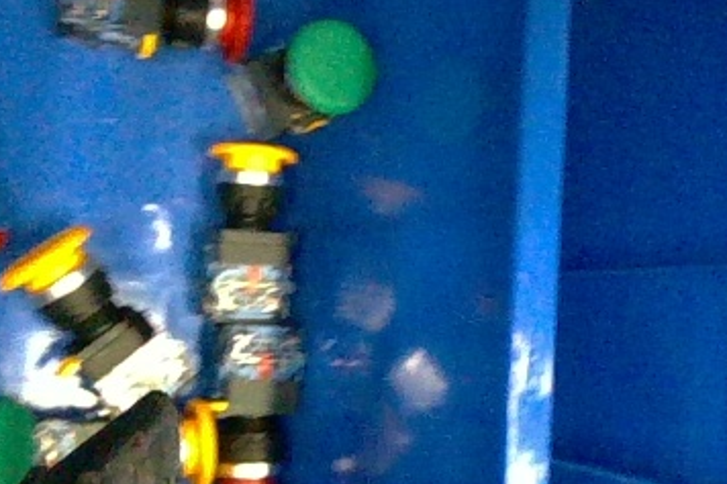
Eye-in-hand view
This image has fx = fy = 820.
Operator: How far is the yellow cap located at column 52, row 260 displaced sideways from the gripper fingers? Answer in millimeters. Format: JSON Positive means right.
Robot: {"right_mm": -146}
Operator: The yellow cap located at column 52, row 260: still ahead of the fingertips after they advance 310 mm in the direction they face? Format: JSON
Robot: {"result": false}
